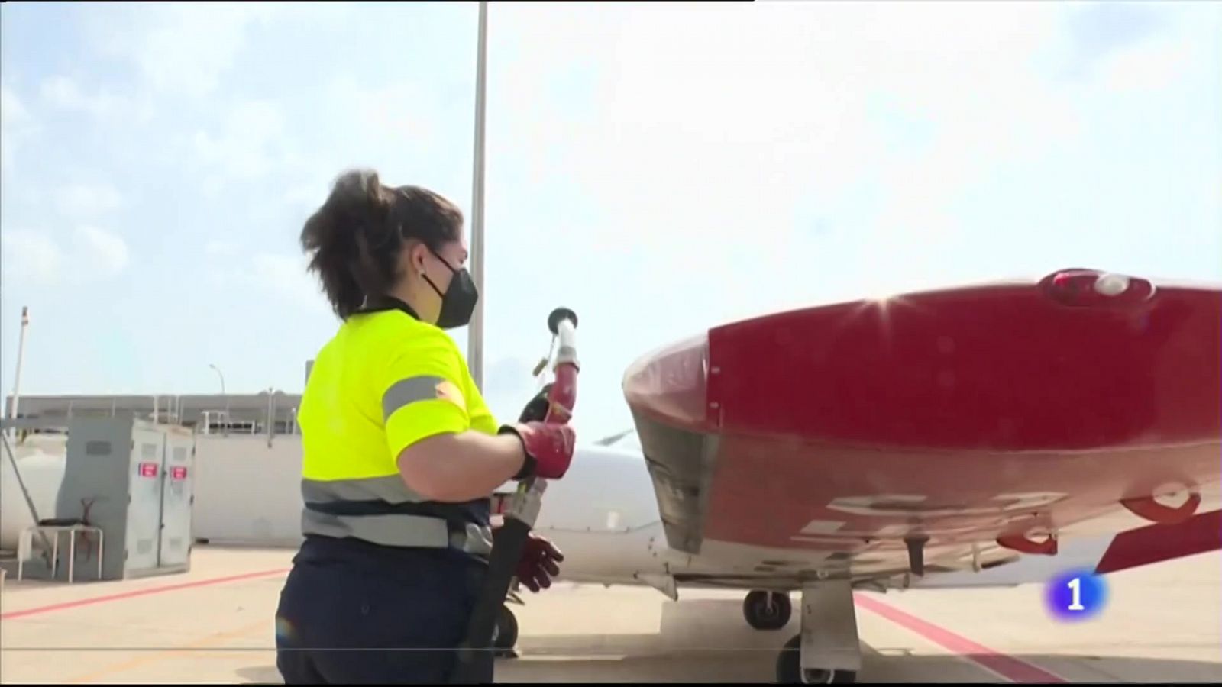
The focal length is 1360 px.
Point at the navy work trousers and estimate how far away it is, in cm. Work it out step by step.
Pixel: (374, 613)
Endpoints: (276, 627), (476, 598)
Size in pixels = sqrt((476 - 276)^2 + (627 - 598)^2) = 202 px
Real size: about 36.5 cm
Distance = focal length * real size / size in pixels = 1360 * 36.5 / 202 = 245.7 cm
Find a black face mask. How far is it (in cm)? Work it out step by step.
Pixel: (456, 297)
Endpoints: (444, 258), (457, 325)
Size in pixels = sqrt((457 - 444)^2 + (325 - 258)^2) = 68 px
Real size: about 13.5 cm
Distance = focal length * real size / size in pixels = 1360 * 13.5 / 68 = 270.0 cm
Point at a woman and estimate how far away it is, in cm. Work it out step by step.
Pixel: (397, 450)
Endpoints: (390, 681), (401, 186)
Size in pixels = sqrt((401 - 390)^2 + (681 - 186)^2) = 495 px
Real size: about 89.8 cm
Distance = focal length * real size / size in pixels = 1360 * 89.8 / 495 = 246.7 cm
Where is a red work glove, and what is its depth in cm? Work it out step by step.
Pixel: (544, 449)
Endpoints: (507, 424), (567, 466)
Size in pixels = sqrt((567 - 507)^2 + (466 - 424)^2) = 73 px
Real size: about 13.3 cm
Distance = focal length * real size / size in pixels = 1360 * 13.3 / 73 = 247.8 cm
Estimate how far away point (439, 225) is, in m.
2.591
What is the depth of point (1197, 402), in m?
2.889
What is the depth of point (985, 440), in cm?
292.8
